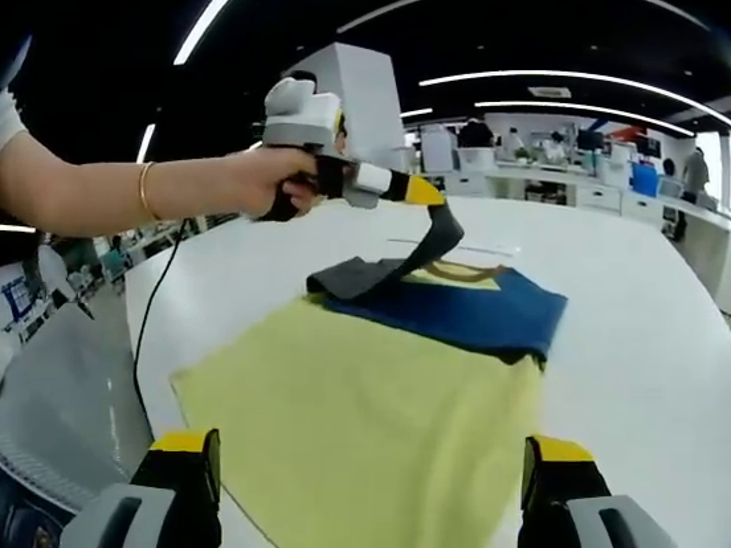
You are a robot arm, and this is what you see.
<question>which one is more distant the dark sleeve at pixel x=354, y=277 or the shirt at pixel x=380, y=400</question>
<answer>The dark sleeve.</answer>
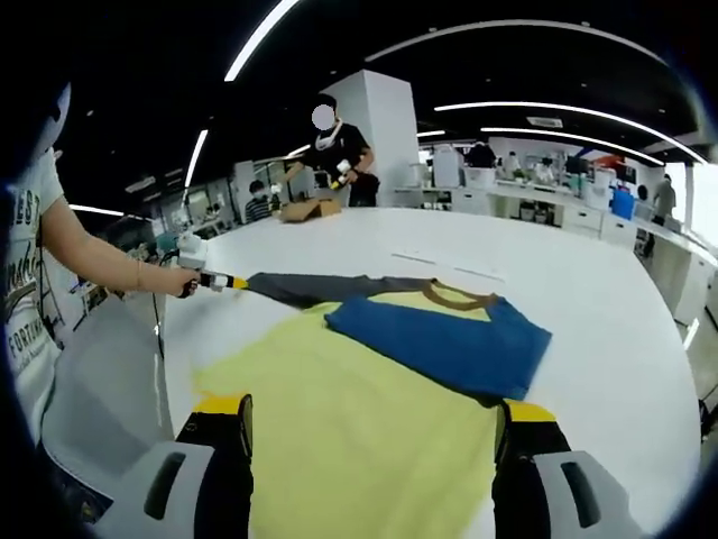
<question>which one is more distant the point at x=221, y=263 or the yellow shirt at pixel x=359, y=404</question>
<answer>The point at x=221, y=263.</answer>
